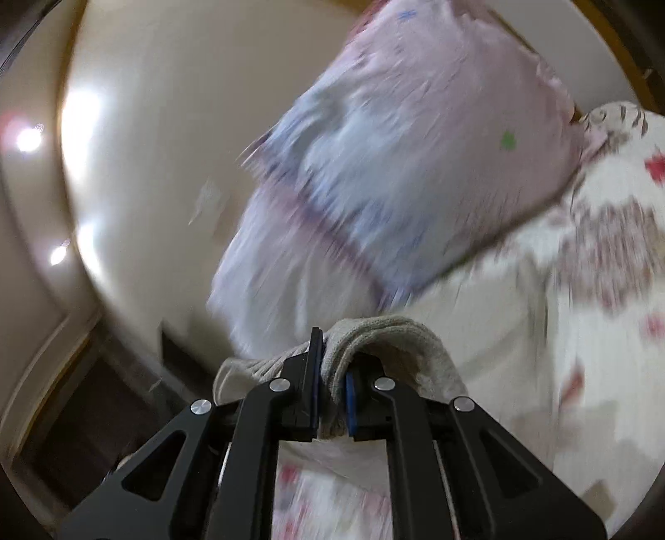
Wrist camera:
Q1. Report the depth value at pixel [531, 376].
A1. The camera is 5.6 in from pixel [531, 376].

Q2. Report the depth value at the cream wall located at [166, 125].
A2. The camera is 21.2 in from the cream wall located at [166, 125].

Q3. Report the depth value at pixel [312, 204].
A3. The camera is 17.6 in from pixel [312, 204].

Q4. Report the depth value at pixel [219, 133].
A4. The camera is 20.2 in from pixel [219, 133].

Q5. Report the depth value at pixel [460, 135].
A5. The camera is 9.4 in from pixel [460, 135].

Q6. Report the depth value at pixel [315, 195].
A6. The camera is 16.7 in from pixel [315, 195].

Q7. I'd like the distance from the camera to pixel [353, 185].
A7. Somewhere near 14.0 in.

